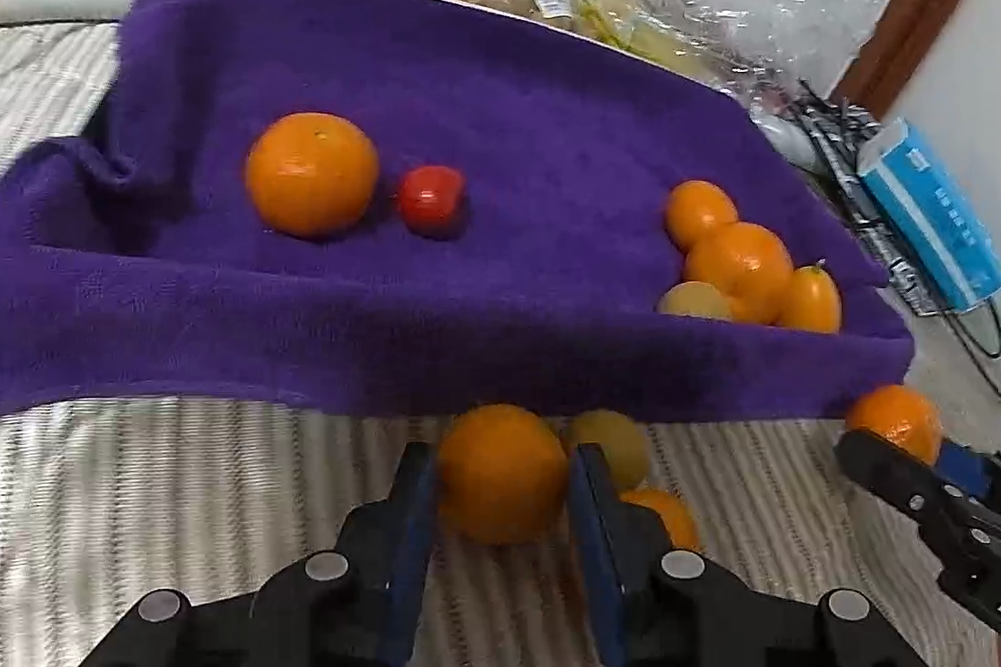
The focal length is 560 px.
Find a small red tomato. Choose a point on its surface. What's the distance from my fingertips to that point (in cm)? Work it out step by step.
Where the fingertips would meet: at (500, 463), depth ≈ 13.1 cm
Small red tomato: at (431, 193), depth ≈ 17.6 cm
Ahead = object depth - fingertip depth = 17.6 - 13.1 = 4.5 cm
Right of the fingertips ≈ -2.2 cm
Down from the fingertips ≈ -7.5 cm
Straight-line distance = √(ahead² + right² + down²) = √(4.5² + (-2.2)² + (-7.5)²) = 9.0 cm
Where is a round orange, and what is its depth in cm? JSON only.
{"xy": [892, 410], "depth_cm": 16.5}
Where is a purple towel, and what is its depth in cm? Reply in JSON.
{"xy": [118, 263], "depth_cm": 10.0}
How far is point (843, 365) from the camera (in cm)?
19.2
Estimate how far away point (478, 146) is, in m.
0.234
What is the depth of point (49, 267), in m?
0.093
